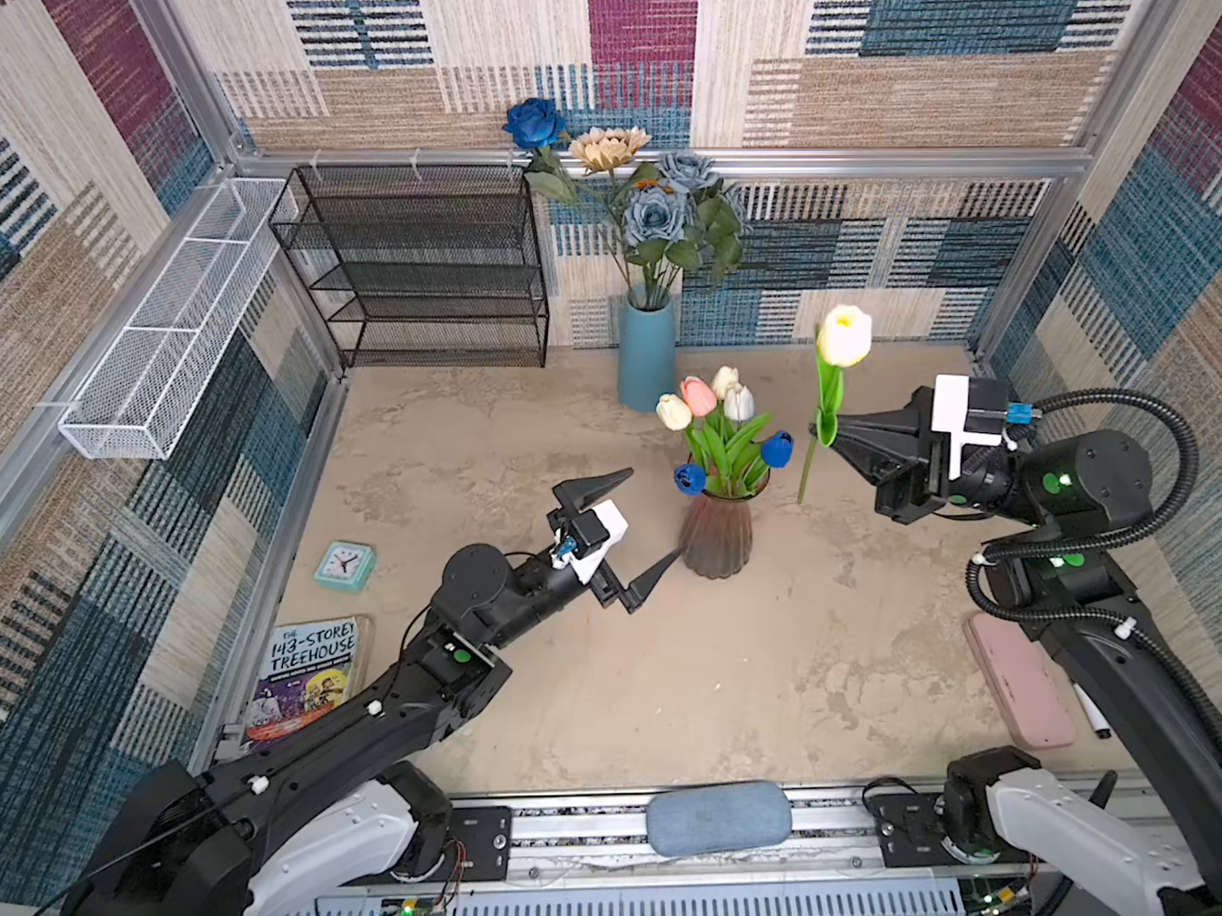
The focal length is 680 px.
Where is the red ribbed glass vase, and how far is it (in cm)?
(717, 536), 98.6 cm
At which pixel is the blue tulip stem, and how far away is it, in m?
(692, 479), 0.715 m
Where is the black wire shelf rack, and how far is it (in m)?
(409, 264), 1.130 m
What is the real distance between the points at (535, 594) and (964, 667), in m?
0.593
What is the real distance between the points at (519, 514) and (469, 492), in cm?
9.4
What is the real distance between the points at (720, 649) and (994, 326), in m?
0.801
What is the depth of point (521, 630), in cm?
63.6
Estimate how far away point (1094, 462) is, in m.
0.469
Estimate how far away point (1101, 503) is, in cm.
46.1
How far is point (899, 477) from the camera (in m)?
0.550
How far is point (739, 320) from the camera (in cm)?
124.7
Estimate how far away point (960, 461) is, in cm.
51.8
